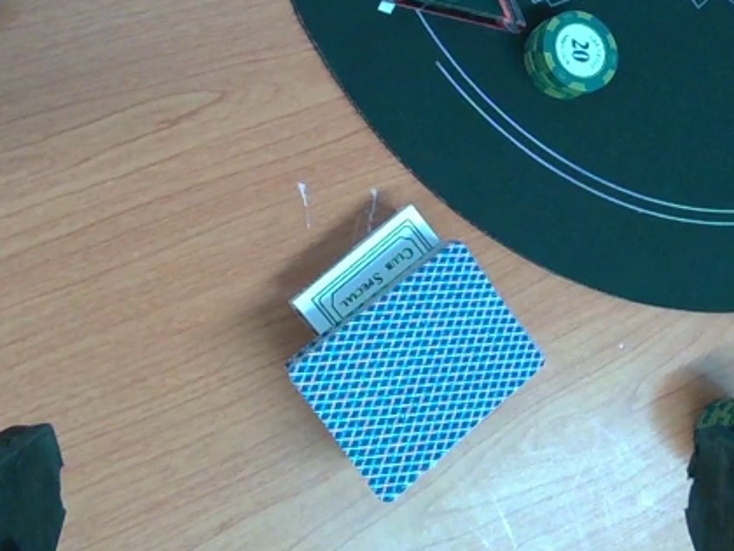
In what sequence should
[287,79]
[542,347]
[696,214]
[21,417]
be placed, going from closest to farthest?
[21,417] → [287,79] → [542,347] → [696,214]

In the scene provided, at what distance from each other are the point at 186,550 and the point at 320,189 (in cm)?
15.5

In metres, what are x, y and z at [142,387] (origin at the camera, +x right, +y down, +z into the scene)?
(-0.089, 0.044, 0.275)

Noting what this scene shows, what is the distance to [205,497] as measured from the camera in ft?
0.92

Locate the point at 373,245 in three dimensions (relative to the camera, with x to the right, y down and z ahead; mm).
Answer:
(3, -13, 283)

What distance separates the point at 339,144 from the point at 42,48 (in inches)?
5.07

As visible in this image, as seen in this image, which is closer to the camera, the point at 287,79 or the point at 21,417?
the point at 21,417

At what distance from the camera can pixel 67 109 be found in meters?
0.27

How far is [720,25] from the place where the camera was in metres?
0.36

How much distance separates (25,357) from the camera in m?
0.27

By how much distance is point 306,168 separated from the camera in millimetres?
297

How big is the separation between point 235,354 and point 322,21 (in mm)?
151

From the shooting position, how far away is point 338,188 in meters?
0.30

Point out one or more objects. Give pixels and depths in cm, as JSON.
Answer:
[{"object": "white card box", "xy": [364, 272], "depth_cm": 28.0}, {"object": "blue-backed card deck", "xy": [416, 368], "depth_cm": 26.5}]

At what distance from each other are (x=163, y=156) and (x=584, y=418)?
22.3 cm

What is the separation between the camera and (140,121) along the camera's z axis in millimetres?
281

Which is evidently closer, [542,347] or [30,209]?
[30,209]

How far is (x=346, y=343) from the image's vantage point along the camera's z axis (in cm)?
25.9
